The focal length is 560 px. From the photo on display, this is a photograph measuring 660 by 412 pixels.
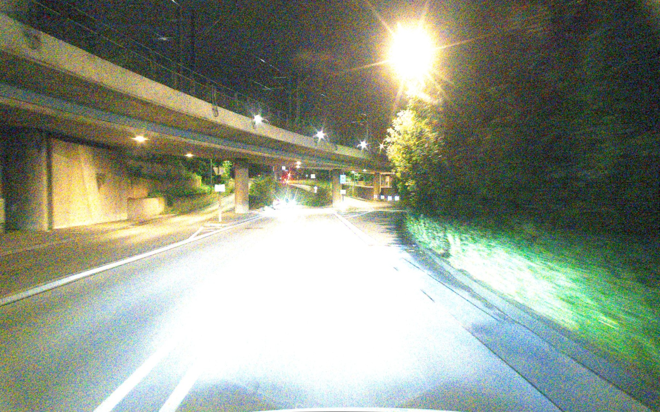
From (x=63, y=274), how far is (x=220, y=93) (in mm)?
24693

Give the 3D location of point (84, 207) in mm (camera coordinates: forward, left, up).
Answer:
(32440, 14651, -292)

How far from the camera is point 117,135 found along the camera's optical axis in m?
29.1

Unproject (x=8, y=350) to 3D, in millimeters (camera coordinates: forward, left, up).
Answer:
(5731, 3378, -1455)

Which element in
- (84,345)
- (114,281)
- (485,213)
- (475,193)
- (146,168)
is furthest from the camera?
(146,168)

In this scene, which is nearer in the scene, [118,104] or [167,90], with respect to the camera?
[118,104]

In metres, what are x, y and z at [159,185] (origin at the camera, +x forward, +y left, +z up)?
(59.09, 18.73, 1.76)

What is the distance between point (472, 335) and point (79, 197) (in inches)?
1175

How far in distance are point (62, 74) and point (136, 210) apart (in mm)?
25808

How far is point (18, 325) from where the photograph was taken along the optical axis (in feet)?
22.6

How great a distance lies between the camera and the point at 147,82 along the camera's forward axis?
993 inches

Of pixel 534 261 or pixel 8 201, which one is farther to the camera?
pixel 8 201

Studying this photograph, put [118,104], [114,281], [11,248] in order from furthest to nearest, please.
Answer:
[118,104] > [11,248] > [114,281]

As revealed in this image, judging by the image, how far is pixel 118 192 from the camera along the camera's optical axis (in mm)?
39395

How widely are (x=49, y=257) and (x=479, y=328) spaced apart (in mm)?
13292

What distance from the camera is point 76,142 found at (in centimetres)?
3489

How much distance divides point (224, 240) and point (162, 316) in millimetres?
14030

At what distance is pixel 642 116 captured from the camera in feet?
19.5

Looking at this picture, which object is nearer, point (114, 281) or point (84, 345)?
point (84, 345)

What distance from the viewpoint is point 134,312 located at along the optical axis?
7729mm

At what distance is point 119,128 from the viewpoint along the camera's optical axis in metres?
26.8

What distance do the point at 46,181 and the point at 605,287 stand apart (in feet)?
87.0

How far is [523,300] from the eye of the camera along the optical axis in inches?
302
